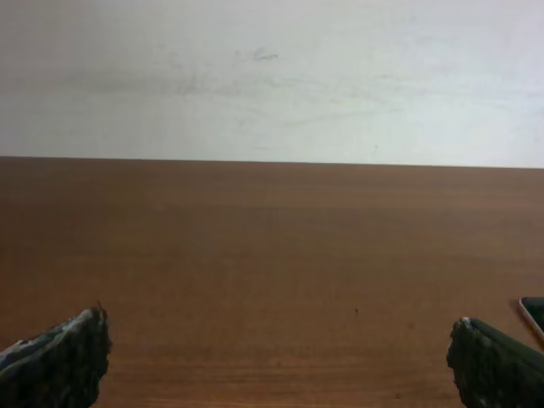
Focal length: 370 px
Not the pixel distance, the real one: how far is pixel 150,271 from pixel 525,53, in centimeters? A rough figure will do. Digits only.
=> 59
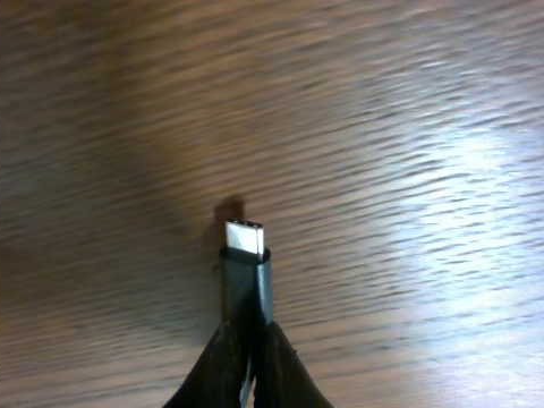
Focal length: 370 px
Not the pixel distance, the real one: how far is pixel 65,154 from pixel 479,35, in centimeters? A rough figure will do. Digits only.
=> 8
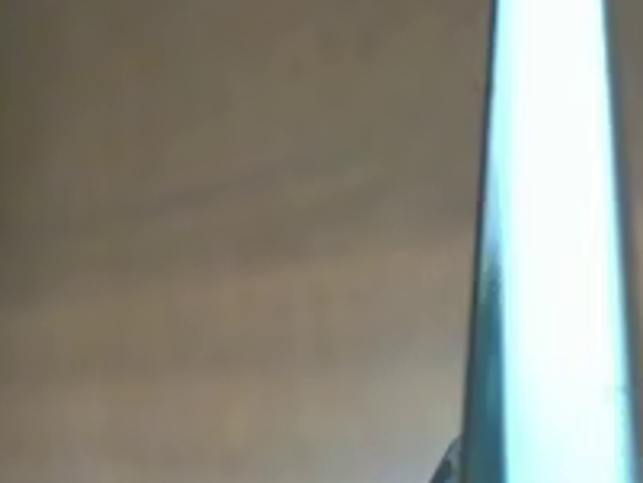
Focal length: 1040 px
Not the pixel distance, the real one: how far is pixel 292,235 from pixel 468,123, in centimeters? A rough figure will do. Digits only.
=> 12
